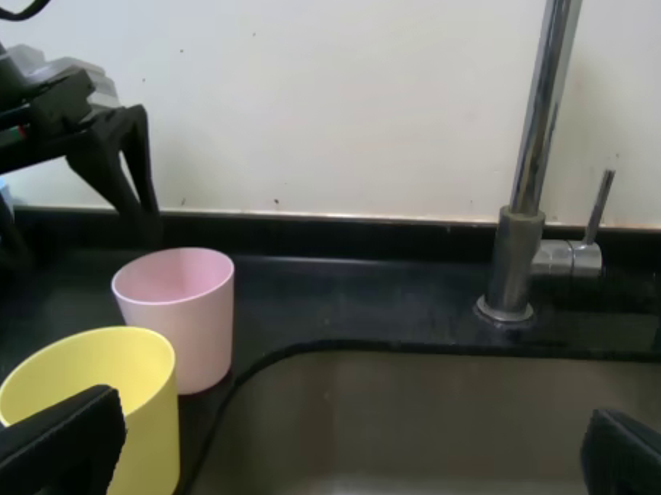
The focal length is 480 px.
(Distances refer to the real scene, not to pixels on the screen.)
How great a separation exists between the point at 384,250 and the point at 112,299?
10.52 inches

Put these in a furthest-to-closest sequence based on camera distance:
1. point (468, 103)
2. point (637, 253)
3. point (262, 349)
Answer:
point (637, 253) > point (468, 103) > point (262, 349)

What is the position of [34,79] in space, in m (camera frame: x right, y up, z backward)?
(-0.163, 0.093, -0.271)

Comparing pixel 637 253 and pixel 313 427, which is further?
pixel 637 253

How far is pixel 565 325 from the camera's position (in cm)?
40.9

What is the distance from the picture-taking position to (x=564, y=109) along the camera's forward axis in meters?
0.450

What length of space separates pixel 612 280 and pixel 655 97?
0.603 feet

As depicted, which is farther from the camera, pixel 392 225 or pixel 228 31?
pixel 392 225

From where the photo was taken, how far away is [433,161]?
47.7cm

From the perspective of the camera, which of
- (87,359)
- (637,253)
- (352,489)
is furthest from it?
(637,253)

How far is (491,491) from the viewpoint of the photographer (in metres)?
0.434

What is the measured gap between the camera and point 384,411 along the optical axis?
410 millimetres

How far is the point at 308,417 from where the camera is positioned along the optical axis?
0.399 metres

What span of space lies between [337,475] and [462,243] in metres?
0.258

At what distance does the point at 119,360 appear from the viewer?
0.270 metres

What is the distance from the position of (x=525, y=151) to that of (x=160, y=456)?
1.057 feet

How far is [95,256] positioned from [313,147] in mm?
261

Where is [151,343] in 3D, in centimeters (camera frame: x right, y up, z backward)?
(-9.7, -5.2, -26.3)

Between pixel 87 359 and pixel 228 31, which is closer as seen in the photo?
pixel 87 359

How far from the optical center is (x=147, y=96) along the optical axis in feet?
1.539

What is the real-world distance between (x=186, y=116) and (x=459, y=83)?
0.870 ft

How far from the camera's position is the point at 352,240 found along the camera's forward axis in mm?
501

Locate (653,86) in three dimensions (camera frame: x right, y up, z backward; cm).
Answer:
(30.6, 15.3, -43.7)
